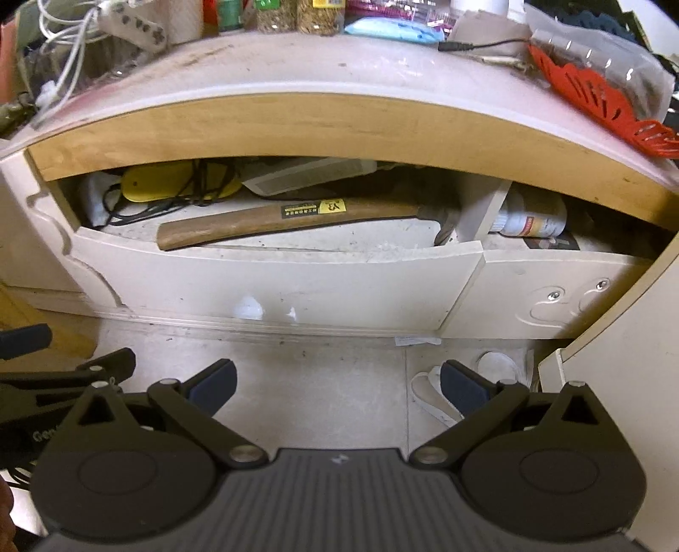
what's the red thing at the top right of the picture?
it's a red plastic basket-like piece with cut-out slots.
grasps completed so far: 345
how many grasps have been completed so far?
345 grasps have been completed so far.
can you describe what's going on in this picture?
a black gripper is open in front of a cream-coloured cabinet with a curved, cluttered top. the space under the top holds tools, cables and other odds and ends, and there's a pale floor below.
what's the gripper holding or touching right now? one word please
nothing
Where along the depth axis is the countertop at (296,68), counting from the camera in mm? Leave out the unit.
134
